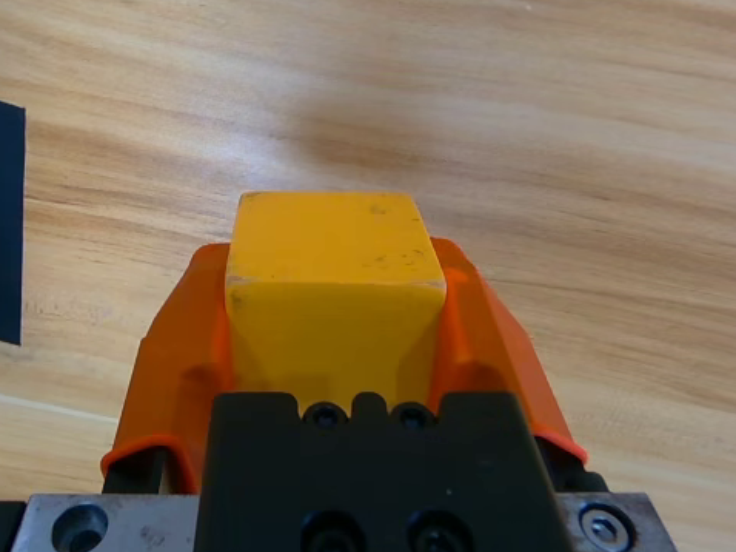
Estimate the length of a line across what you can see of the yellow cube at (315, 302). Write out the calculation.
True size ≈ 4.1 cm
Opposite edges: (227, 302), (442, 302)
Size in the image = 442 - 227 = 215 px
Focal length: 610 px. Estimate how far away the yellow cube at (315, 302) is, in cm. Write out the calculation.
Depth = focal length * true size / size in the image = 610 * 4.1 / 215 = 11.6 cm
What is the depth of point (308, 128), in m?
0.215
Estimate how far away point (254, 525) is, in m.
0.066
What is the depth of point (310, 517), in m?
0.067
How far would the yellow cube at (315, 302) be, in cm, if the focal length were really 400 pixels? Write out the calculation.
Depth = focal length * true size / size in the image = 400 * 4.1 / 215 = 7.6 cm
